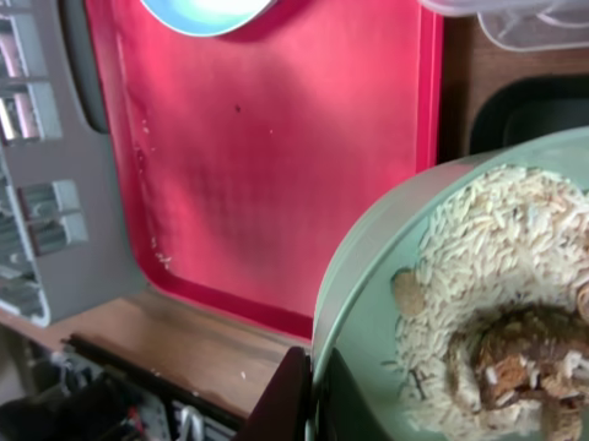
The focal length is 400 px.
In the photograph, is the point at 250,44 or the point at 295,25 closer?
the point at 295,25

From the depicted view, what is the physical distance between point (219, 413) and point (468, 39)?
40.5 centimetres

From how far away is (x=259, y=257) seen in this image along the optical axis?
32.6 centimetres

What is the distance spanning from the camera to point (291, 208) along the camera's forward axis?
293 millimetres

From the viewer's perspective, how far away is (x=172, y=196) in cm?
36.8

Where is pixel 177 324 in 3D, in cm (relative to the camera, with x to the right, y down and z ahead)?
(-12.3, 11.0, 42.7)

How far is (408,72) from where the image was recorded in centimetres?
21.8

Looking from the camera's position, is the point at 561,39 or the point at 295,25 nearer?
the point at 561,39

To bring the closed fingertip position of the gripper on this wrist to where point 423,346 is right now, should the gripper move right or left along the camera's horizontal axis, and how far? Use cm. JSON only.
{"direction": "right", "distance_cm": 3.3}

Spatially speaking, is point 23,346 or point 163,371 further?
point 23,346

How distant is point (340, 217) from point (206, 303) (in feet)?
0.532

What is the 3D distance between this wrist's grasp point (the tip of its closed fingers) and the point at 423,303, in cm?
3.7

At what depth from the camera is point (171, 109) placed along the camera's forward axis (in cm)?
33.8

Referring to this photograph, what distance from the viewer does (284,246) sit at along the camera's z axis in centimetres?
30.8

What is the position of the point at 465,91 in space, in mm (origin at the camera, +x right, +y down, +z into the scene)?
(90, -68, 205)

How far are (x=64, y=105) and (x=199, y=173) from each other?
0.134 m

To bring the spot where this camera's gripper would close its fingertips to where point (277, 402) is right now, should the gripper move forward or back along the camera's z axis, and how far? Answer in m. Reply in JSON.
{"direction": "back", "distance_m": 0.029}

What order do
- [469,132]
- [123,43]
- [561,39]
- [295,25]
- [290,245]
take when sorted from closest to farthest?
[561,39] < [469,132] < [295,25] < [290,245] < [123,43]

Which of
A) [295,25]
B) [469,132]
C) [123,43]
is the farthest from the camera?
[123,43]

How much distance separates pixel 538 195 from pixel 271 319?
0.255 meters

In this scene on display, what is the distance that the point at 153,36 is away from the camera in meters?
0.327

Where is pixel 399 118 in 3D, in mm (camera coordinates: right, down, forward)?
(61, -59, 228)

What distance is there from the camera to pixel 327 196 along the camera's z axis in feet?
0.892

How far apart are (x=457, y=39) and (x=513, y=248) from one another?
14.0cm

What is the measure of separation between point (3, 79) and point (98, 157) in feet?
0.297

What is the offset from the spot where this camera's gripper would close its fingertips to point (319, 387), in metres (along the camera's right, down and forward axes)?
(0.001, -0.003, -0.020)

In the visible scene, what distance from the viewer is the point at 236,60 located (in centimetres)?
28.5
